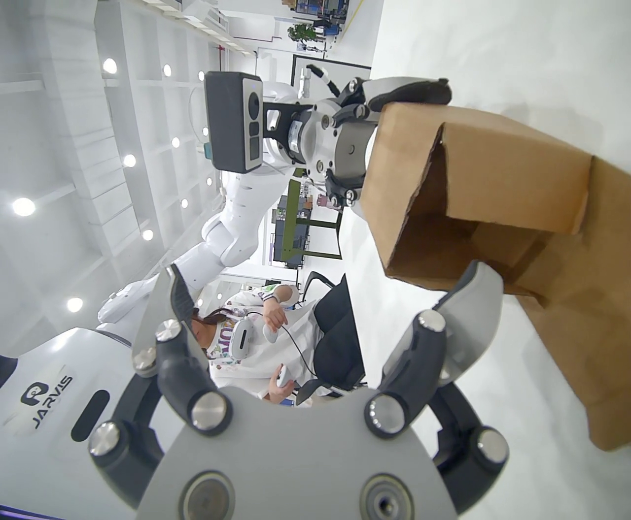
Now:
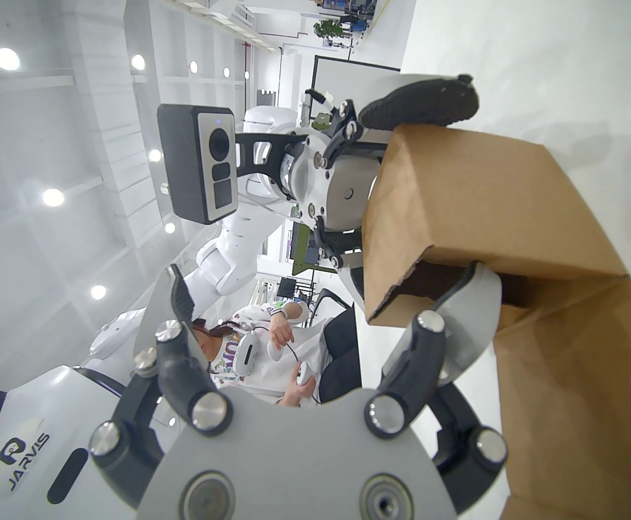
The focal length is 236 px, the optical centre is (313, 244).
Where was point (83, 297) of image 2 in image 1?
[59, 311]
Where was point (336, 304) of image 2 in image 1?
[324, 285]
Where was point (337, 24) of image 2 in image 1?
[311, 28]
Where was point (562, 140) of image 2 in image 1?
[475, 68]
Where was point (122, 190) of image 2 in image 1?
[96, 197]
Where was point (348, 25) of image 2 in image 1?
[321, 29]
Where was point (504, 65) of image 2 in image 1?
[443, 35]
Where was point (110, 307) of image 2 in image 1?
[88, 319]
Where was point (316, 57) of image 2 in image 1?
[294, 56]
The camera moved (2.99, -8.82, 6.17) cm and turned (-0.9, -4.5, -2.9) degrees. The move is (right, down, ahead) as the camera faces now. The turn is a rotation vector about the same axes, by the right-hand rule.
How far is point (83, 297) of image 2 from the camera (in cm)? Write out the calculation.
Same point in image 1: (59, 311)
Lens distortion: too large to triangulate
Depth ≈ 358.5 cm
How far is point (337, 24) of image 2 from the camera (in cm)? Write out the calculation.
Same point in image 1: (311, 28)
Lens distortion: too large to triangulate
Depth ≈ 382.7 cm
